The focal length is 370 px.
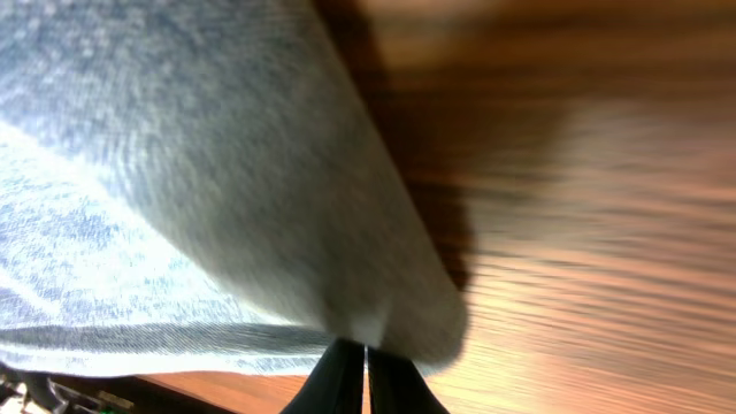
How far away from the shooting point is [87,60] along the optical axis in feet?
0.205

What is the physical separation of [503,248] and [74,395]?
48.2cm

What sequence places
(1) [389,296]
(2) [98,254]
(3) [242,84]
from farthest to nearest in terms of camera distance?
(2) [98,254] > (1) [389,296] > (3) [242,84]

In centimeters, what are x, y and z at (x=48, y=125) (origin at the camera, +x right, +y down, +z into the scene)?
(-6.2, -1.6, 7.3)

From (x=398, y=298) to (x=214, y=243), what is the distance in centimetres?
4.1

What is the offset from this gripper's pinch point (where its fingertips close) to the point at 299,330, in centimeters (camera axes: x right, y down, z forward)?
(-1.7, -0.2, 0.3)

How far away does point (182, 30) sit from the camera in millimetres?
57

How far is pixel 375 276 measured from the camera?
7.8 centimetres

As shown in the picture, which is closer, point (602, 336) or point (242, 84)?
point (242, 84)

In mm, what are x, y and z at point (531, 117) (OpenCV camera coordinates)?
(25, -13, 56)

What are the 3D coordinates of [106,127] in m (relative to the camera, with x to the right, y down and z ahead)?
(-0.048, -0.015, 0.069)

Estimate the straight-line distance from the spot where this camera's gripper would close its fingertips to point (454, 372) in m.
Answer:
0.049

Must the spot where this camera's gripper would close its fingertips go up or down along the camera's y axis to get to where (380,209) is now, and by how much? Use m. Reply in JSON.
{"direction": "up", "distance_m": 0.034}

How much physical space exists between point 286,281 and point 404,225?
0.094 ft

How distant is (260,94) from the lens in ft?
0.199

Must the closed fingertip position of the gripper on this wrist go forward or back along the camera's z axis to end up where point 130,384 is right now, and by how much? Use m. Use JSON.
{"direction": "forward", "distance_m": 0.262}

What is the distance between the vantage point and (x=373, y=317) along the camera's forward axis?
0.083m

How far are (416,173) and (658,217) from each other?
4.0 cm

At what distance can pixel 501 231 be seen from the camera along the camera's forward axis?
0.242ft

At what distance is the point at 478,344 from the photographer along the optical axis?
0.353 feet

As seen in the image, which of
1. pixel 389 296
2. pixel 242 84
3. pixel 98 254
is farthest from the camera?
pixel 98 254

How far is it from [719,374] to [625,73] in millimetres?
79

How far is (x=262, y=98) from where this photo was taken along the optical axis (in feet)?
0.199

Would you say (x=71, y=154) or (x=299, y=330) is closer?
(x=71, y=154)

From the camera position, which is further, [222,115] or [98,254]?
[98,254]

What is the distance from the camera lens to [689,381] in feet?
0.287

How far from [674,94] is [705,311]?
49 millimetres
